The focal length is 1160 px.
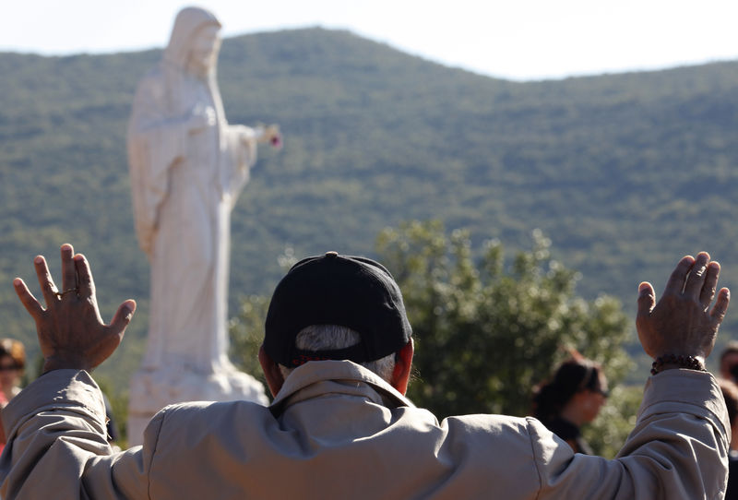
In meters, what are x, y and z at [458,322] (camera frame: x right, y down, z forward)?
(1.26, 1.02, 16.41)

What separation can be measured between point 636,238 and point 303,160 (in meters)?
20.4

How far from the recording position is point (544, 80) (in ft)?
229

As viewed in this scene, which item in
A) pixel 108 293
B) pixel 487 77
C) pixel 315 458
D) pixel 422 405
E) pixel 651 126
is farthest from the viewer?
pixel 487 77

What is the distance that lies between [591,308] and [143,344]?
21.5m

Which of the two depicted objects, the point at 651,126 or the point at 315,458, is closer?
the point at 315,458

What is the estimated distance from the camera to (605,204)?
51.0 m

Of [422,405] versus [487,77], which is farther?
[487,77]

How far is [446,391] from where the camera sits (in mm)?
15531

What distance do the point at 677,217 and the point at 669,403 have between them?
4745cm

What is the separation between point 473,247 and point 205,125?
39.3 meters

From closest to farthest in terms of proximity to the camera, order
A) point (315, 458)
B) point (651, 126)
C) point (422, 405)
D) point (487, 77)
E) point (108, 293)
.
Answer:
point (315, 458)
point (422, 405)
point (108, 293)
point (651, 126)
point (487, 77)

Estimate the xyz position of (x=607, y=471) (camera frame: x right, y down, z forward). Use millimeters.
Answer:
(385, 358, 1875)

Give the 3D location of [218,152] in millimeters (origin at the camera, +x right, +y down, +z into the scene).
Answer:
(-1110, -716, 8547)

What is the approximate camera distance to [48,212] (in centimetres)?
5241

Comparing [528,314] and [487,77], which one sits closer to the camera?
[528,314]

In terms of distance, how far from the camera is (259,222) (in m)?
52.1

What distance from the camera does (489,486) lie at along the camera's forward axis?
71.6 inches

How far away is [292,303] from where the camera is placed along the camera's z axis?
6.55ft

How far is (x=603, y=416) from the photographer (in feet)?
53.5

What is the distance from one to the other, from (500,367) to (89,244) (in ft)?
119

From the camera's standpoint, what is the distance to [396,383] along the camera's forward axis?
2.04 m

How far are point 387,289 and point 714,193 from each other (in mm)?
48917
